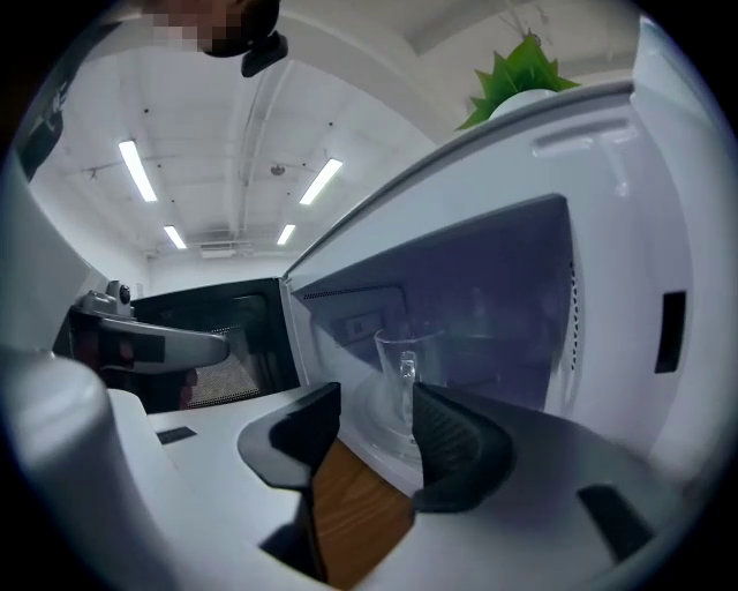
I want the one farther from the camera, the point at [295, 207] or the point at [317, 380].
point at [295, 207]

When you look at this picture and think about how far things are from the camera, which would you say is nearer, the point at [471, 215] or the point at [361, 159]?
point at [471, 215]

Say how far the point at [284, 299] is from the point at [361, 159]. (in m) Just the number.
4.10

I'd like the distance from the camera to the point at [284, 299]. (in m) Just the number.
0.25

